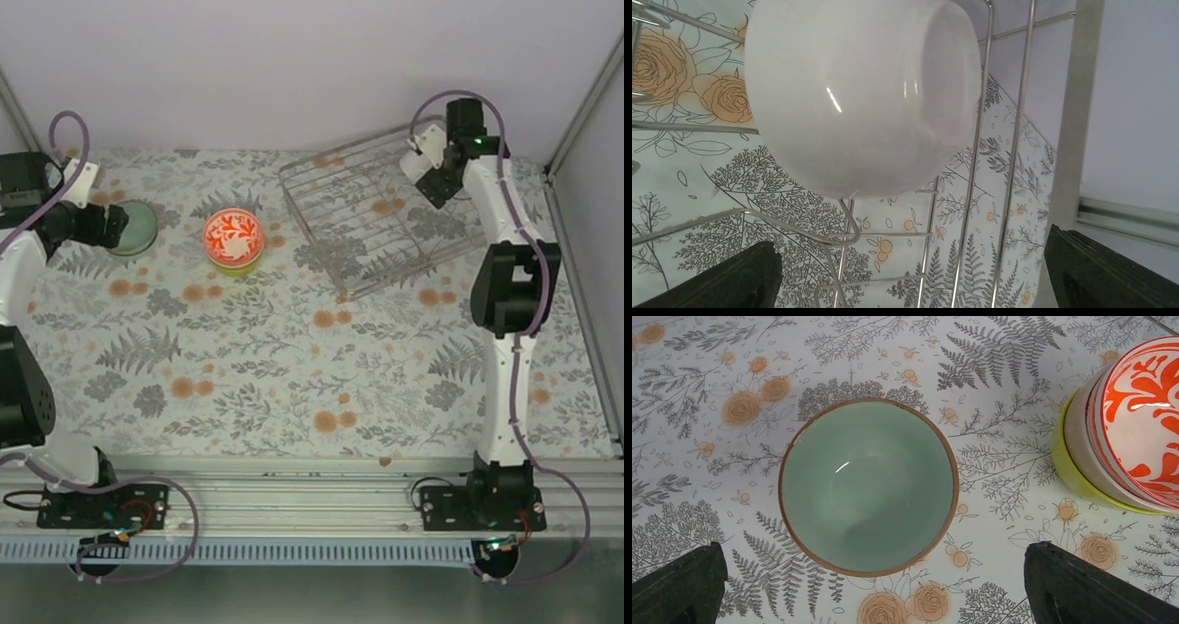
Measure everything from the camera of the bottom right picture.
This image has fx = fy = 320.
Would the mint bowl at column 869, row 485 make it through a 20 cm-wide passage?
yes

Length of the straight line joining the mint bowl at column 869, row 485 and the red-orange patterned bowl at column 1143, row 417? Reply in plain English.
Measured point to point, the mint bowl at column 869, row 485 and the red-orange patterned bowl at column 1143, row 417 are 22.2 cm apart.

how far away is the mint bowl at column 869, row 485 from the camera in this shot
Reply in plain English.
From the viewpoint of this photo, the mint bowl at column 869, row 485 is 25.3 cm away.

